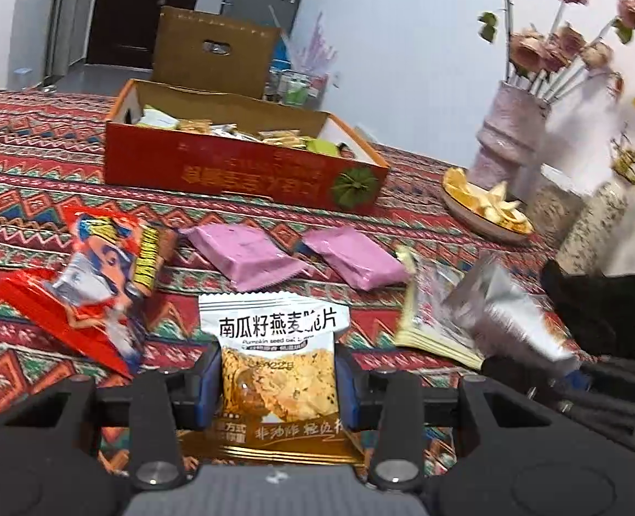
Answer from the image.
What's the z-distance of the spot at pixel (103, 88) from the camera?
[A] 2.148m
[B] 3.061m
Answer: [B] 3.061m
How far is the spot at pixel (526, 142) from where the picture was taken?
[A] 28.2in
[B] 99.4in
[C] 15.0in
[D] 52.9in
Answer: [A] 28.2in
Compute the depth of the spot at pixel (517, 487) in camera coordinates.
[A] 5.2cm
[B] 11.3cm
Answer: [A] 5.2cm
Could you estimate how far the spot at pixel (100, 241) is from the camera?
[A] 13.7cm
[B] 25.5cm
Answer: [B] 25.5cm
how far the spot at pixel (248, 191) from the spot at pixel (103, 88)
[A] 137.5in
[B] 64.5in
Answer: [A] 137.5in
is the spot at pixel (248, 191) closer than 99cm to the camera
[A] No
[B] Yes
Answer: [B] Yes
